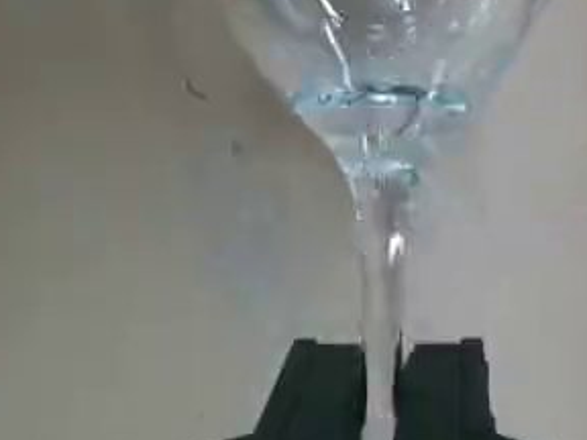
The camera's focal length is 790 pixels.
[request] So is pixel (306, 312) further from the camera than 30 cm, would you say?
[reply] yes
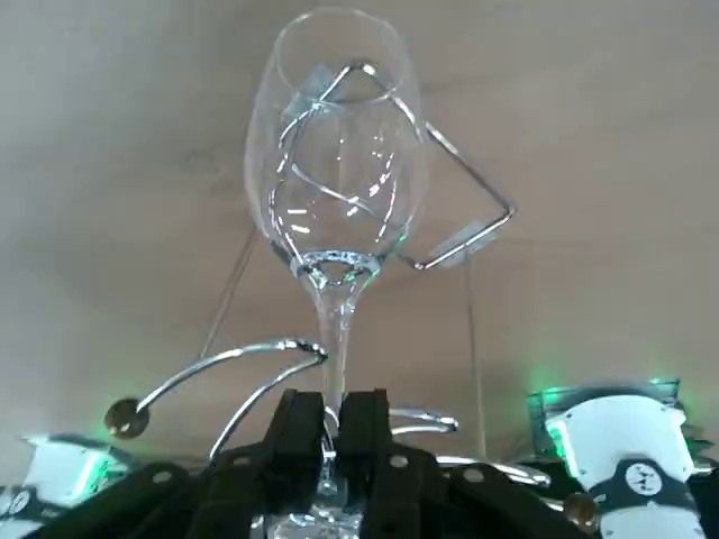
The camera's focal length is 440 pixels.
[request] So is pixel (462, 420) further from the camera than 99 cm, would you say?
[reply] no
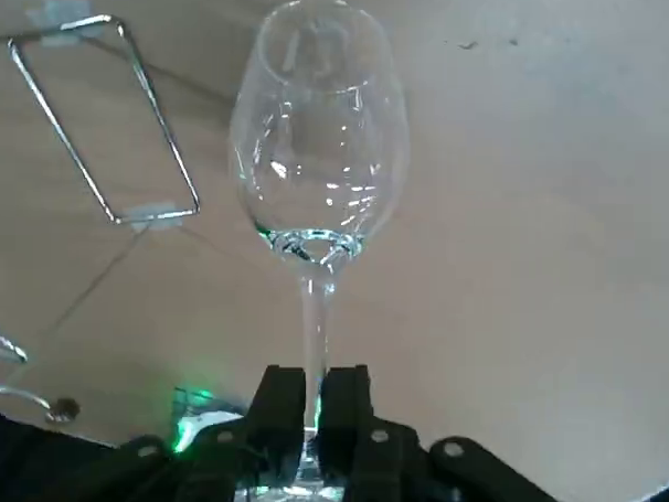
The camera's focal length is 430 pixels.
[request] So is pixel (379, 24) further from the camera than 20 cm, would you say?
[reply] yes
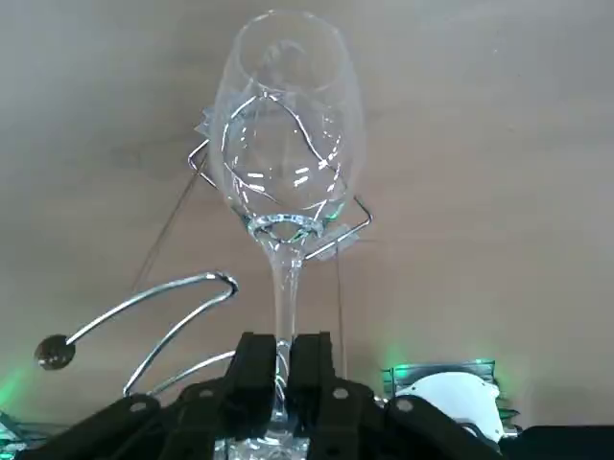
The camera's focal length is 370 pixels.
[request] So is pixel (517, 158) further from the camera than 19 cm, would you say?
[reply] yes
